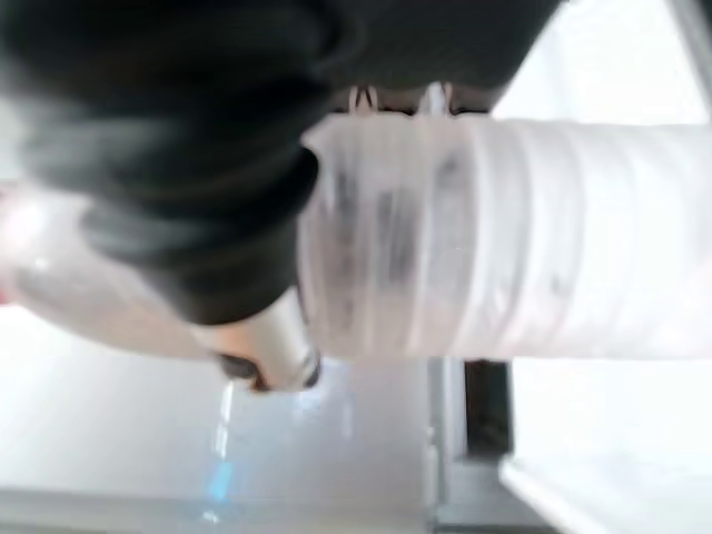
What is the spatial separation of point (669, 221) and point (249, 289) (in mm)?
107

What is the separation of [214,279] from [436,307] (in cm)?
5.7

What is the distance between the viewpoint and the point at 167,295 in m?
0.073

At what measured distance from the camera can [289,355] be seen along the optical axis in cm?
9.4

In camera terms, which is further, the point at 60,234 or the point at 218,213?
the point at 60,234

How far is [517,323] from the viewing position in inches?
3.76

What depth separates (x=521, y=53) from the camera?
7.1 centimetres

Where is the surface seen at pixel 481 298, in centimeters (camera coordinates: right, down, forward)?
(3.6, 0.4, 9.2)

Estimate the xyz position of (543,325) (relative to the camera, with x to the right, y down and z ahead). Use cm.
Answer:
(5.5, 1.1, 9.7)

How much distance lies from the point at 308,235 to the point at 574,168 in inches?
2.74

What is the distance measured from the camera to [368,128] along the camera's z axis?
9.9cm

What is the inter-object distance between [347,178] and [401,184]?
0.015m

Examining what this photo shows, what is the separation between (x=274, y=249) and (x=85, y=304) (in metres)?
0.069

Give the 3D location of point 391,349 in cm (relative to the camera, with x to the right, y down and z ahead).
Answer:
(1.5, 2.0, 10.6)

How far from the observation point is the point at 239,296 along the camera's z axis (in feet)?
0.241

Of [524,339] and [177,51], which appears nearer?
[177,51]

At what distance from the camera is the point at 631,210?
3.51 inches

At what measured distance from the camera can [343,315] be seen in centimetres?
10.1

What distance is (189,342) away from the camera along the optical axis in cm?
10.4

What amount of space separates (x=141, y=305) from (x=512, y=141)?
0.112m
